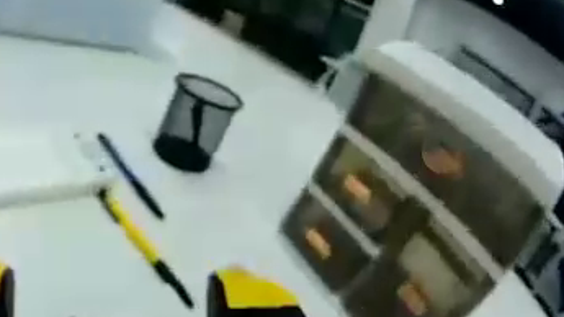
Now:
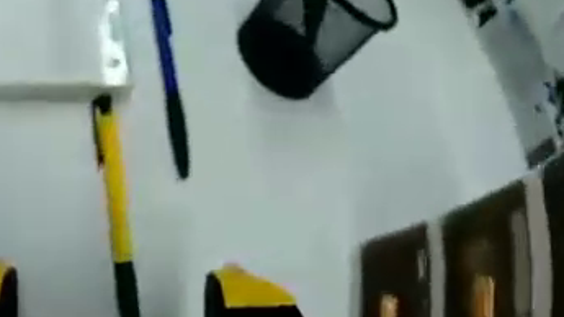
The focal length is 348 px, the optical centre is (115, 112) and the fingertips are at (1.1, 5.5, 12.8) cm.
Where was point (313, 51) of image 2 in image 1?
[202, 137]
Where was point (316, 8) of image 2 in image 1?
[198, 114]
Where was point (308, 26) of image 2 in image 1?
[195, 126]
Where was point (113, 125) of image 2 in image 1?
[116, 203]
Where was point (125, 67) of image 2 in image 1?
[109, 170]
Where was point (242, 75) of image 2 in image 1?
[166, 167]
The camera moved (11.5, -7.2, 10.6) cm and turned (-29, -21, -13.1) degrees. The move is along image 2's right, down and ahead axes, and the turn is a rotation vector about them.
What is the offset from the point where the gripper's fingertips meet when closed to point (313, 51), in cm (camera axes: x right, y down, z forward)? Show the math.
Match in image 1: (202, 137)
Lens distortion: too large to triangulate
Depth: about 19.7 cm
Right of the camera: about 12.8 cm
Down from the camera: about -3.9 cm
Offset = (right, down, depth) - fingertips = (12.8, -3.9, 19.7) - (1.1, 5.5, 12.8) = (11.7, -9.4, 6.9) cm
If I closed now, would that point be between the fingertips? no
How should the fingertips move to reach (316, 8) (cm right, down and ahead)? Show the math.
Match in image 1: (198, 114)
Lens distortion: too large to triangulate
Depth: about 17.5 cm
Right of the camera: about 11.9 cm
Down from the camera: about -6.1 cm
Offset = (right, down, depth) - fingertips = (11.9, -6.1, 17.5) - (1.1, 5.5, 12.8) = (10.8, -11.6, 4.7) cm
If I closed now, would that point be between the fingertips? no
